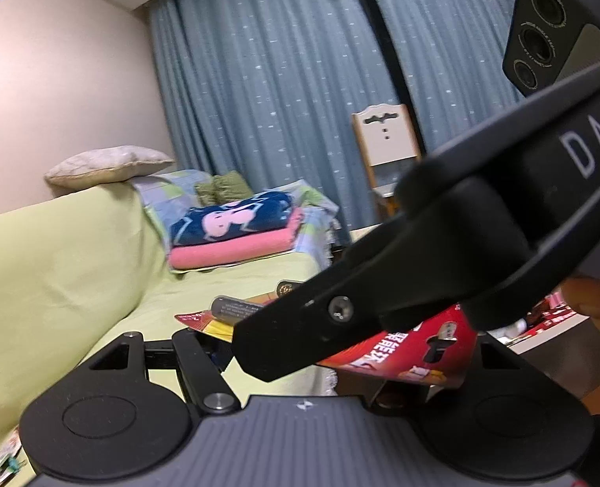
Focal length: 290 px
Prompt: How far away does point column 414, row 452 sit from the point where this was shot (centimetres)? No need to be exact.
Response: Depth: 4 centimetres.

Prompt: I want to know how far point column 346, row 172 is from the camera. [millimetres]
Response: I'd say 1632 millimetres.

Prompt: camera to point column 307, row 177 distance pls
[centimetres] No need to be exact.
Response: Looks like 169 centimetres.

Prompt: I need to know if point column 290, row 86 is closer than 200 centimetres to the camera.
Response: Yes

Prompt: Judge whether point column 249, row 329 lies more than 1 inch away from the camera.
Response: Yes

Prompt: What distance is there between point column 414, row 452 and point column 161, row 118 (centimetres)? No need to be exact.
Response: approx 196 centimetres

